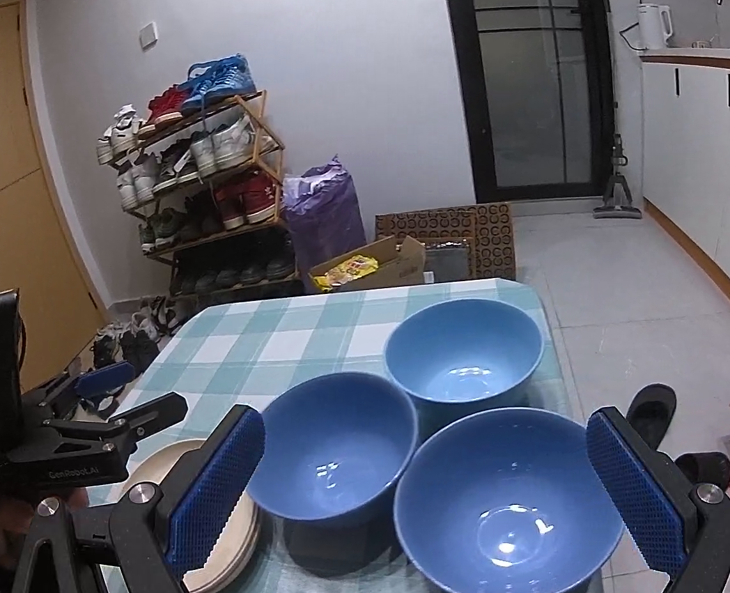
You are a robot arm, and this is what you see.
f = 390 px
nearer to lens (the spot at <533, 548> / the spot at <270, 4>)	spot at <533, 548>
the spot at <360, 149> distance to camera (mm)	1334
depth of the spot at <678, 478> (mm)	58
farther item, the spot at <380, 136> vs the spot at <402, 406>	spot at <380, 136>
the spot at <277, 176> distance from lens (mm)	1280
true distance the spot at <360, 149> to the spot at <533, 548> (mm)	1314
